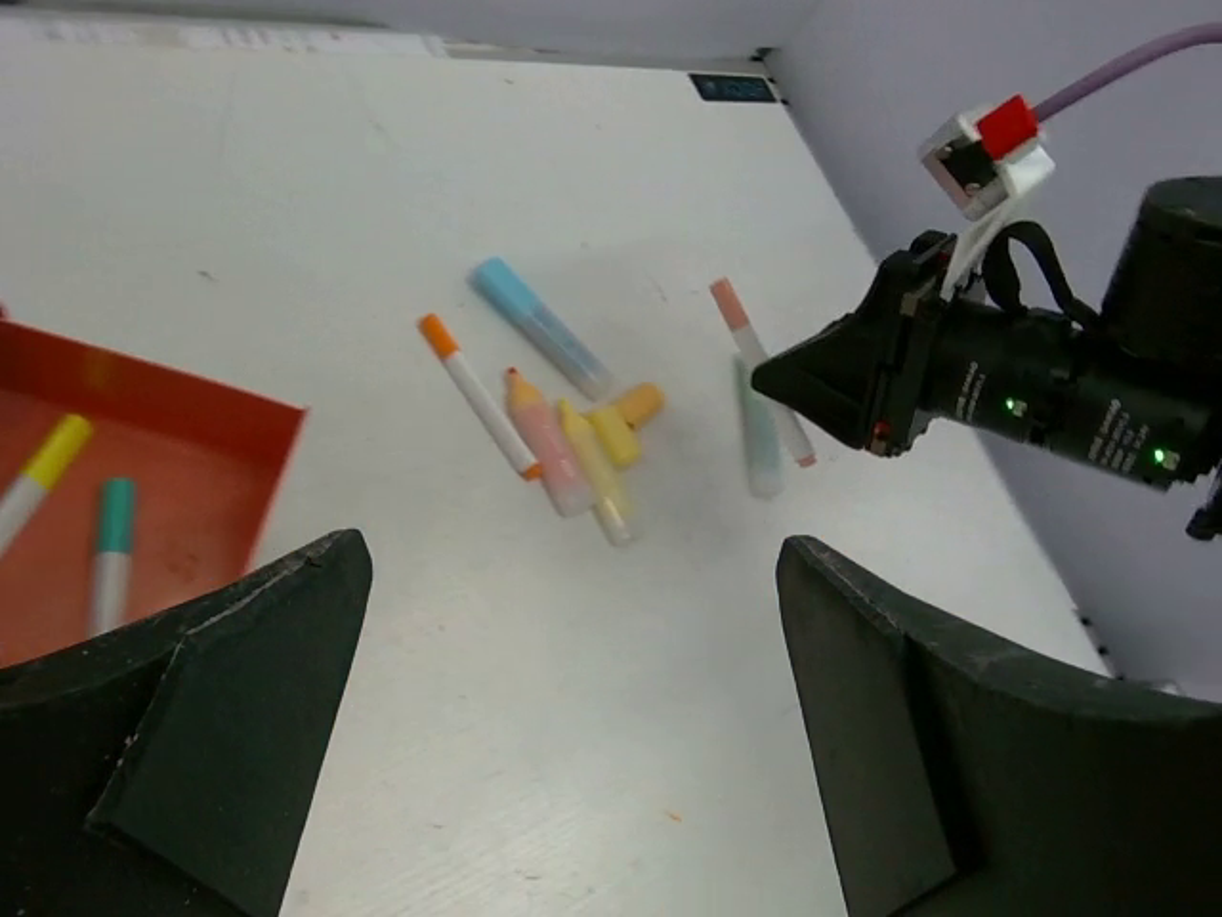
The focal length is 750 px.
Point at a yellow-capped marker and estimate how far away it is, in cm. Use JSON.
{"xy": [44, 469], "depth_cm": 27.8}
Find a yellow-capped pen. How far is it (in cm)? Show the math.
Location: (613, 507)
Edges: (572, 406), (626, 541)
Apparent size = √((626 − 572)² + (541 − 406)²) = 145 px
Real size ≈ 9.5 cm
Depth = focal length × real size / apparent size = 750 × 9.5 / 145 = 49.1 cm
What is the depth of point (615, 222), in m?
0.59
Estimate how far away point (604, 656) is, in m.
0.45
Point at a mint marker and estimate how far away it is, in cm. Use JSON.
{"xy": [111, 562], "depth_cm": 27.7}
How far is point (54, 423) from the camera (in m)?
0.29
